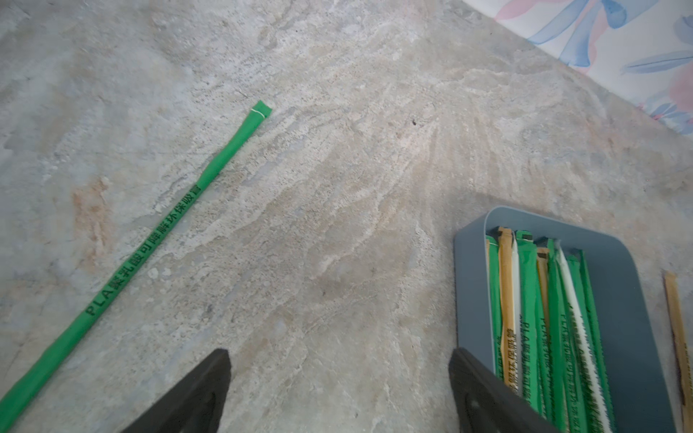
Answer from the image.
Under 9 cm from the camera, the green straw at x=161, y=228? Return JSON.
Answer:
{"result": false}
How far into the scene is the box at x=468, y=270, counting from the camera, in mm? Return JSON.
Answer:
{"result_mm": 197}
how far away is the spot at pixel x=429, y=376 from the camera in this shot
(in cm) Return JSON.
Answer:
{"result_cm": 18.7}
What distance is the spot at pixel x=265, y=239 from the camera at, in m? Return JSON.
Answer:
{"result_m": 0.177}
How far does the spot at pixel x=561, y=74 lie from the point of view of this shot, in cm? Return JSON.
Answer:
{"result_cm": 37.2}
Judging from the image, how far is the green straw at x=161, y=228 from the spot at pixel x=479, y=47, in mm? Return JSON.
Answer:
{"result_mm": 408}
